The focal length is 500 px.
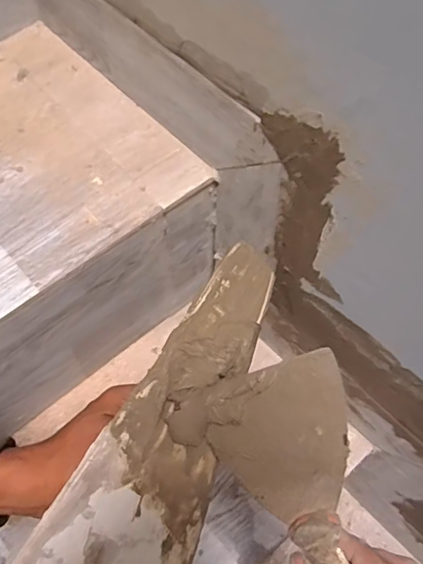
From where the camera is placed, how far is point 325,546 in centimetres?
29.1

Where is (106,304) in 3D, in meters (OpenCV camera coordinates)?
(-0.099, 0.022, 0.466)

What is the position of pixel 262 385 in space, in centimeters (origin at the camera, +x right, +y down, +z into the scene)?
(3.2, 6.5, 30.7)

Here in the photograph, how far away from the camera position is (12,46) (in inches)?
20.28

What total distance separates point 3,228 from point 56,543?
10.08 inches

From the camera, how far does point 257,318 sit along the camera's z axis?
386 mm

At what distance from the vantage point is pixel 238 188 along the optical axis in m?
0.43

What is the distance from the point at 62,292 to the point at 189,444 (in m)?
0.17

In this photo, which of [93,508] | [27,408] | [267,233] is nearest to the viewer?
[93,508]

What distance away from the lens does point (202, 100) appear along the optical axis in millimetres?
403

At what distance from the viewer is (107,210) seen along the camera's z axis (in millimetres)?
420

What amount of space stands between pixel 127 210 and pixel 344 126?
7.46 inches

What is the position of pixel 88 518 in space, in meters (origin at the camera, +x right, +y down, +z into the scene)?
(-0.068, 0.131, 0.261)

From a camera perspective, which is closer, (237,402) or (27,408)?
(237,402)

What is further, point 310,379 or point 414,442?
point 414,442

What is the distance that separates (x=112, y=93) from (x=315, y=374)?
0.34 m

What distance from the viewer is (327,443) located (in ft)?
0.98

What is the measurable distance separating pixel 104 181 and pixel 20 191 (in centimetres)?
7.1

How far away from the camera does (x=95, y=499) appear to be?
26.7cm

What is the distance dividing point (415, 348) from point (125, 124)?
1.905 ft

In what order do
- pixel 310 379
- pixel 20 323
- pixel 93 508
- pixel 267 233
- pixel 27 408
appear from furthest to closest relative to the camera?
pixel 27 408, pixel 267 233, pixel 20 323, pixel 310 379, pixel 93 508

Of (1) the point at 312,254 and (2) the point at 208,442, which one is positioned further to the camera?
(1) the point at 312,254

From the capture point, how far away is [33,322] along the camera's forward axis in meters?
0.40
